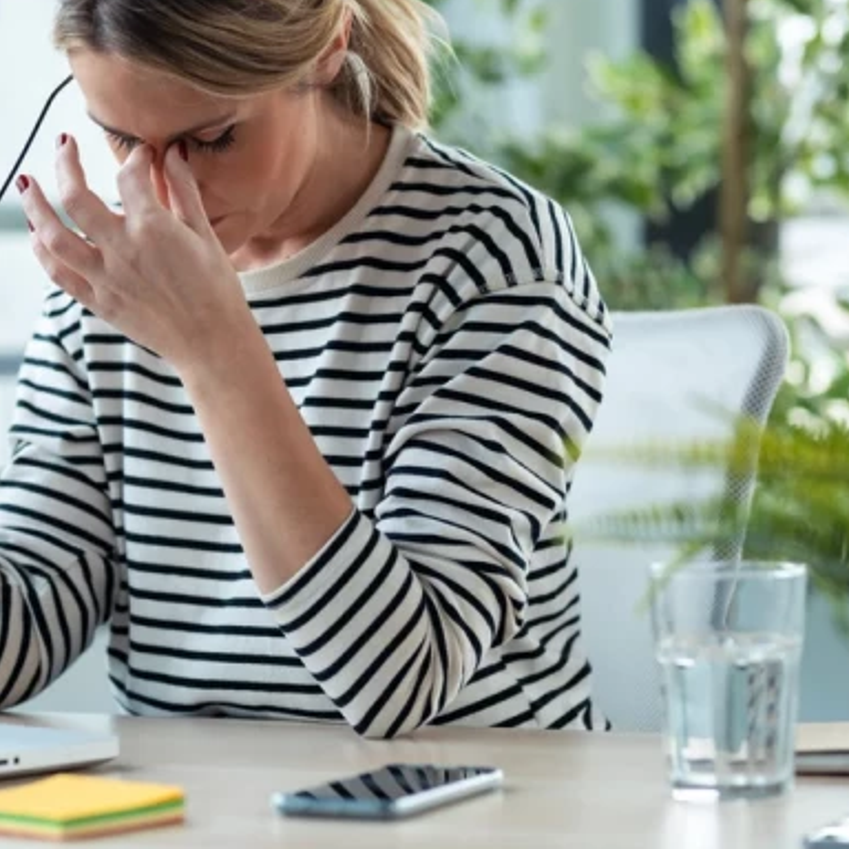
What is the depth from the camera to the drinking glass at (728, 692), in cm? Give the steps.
Opposite edges: (728, 561), (728, 794)
True span across the view ≈ 11.4 cm
Span in the image = 794 - 561 = 233 px
Focal length ≈ 3740 px
Depth = focal length · true span / span in the image = 3740 · 11.4 / 233 = 183.0 cm
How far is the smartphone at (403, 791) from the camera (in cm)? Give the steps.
Opposite edges: (287, 792), (490, 791)
True span across the view ≈ 10.0 cm
Span in the image = √((490 - 287)² + (792 - 791)²) = 203 px
Depth = focal length · true span / span in the image = 3740 · 10.0 / 203 = 184.2 cm
